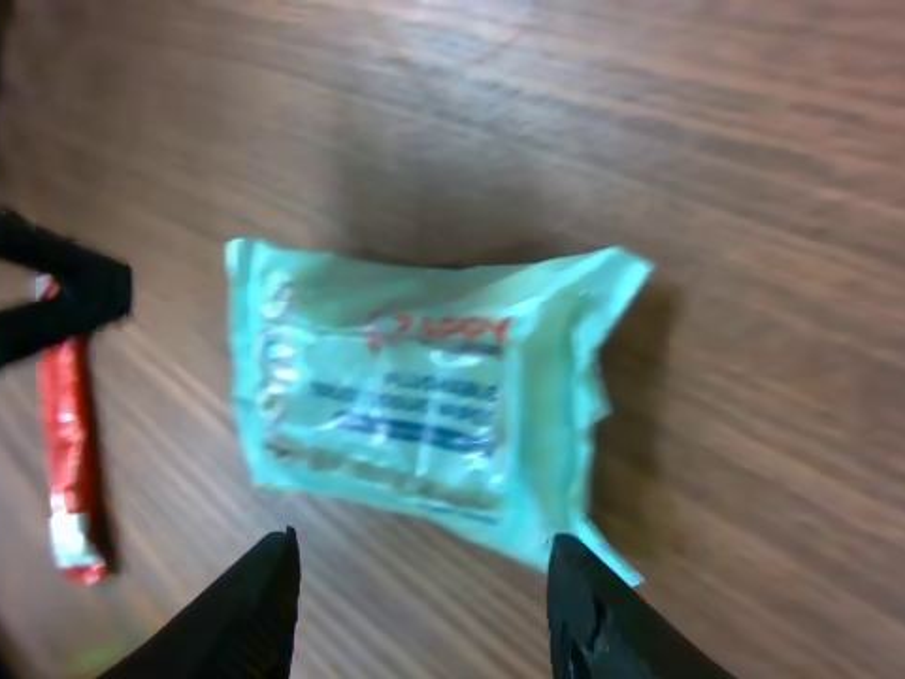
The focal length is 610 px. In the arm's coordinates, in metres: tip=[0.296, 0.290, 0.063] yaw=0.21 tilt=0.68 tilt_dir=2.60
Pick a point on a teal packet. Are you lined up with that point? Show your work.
Teal packet: at (421, 404)
Going straight down, the gripper lands at: (538, 493)
Gap right in the image ≈ -0.030 m
Gap up in the image ≈ 0.019 m
Image right, in the arm's axes = (cos(yaw), sin(yaw)) = (cos(0.21), sin(0.21)) = (0.978, 0.208)
Image up, in the arm's axes = (-sin(yaw), cos(yaw)) = (-0.208, 0.978)
Move = gap right × image right + gap up × image up = -0.030 × (0.978, 0.208) + 0.019 × (-0.208, 0.978) = (-0.033, 0.012) m
Goal = tip + move = (0.296, 0.290) + (-0.033, 0.012) = (0.263, 0.302) m
Distance to move = √((-0.033)² + 0.012²) = 0.035 m
Lined up (within 0.02 m)? 0.035 ≥ 0.02, so no
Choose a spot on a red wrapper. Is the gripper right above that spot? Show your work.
Red wrapper: at (74, 472)
Going straight down, the gripper lands at: (538, 493)
Gap right in the image ≈ -0.222 m
Gap up in the image ≈ -0.022 m, ignoring height (the point only appears above the landing spot because of the viewpoint)
Image right, in the arm's axes = (cos(yaw), sin(yaw)) = (cos(0.21), sin(0.21)) = (0.978, 0.208)
Image up, in the arm's axes = (-sin(yaw), cos(yaw)) = (-0.208, 0.978)
Move = gap right × image right + gap up × image up = -0.222 × (0.978, 0.208) + (-0.022) × (-0.208, 0.978) = (-0.213, -0.068) m
Goal = tip + move = (0.296, 0.290) + (-0.213, -0.068) = (0.083, 0.222) m
Distance to move = √((-0.213)² + (-0.068)²) = 0.224 m
Lined up (within 0.02 m)? 0.224 ≥ 0.02, so no
